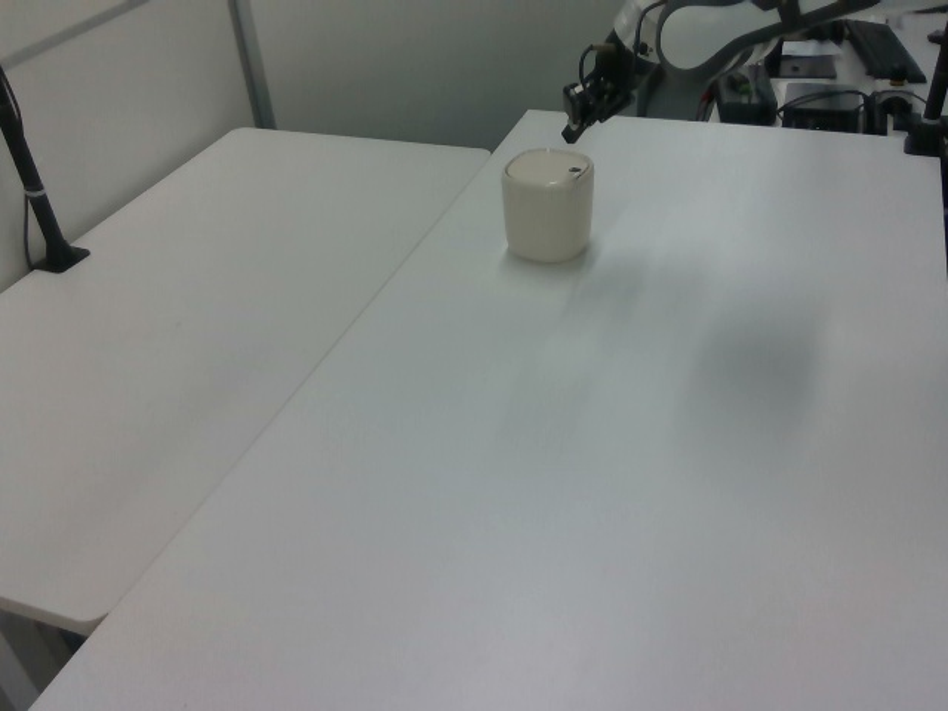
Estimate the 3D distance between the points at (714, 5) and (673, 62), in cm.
7.4
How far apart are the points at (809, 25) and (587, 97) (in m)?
0.346
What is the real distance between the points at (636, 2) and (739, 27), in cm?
19.4
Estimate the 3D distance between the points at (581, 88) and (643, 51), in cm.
10.7
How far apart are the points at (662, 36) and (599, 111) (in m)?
0.245
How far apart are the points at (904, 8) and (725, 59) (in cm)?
18.1
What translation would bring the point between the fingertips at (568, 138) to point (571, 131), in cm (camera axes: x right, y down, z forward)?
0.1, -0.4, -2.7
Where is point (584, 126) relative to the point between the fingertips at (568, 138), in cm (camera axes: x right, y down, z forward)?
2.0, -1.0, -2.7
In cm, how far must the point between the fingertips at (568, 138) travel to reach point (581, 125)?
4.4
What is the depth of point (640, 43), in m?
1.135
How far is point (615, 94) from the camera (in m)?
1.237
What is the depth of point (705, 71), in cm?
101.2
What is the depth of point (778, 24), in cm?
95.1
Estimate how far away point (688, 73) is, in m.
1.021
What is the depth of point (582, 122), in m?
1.266
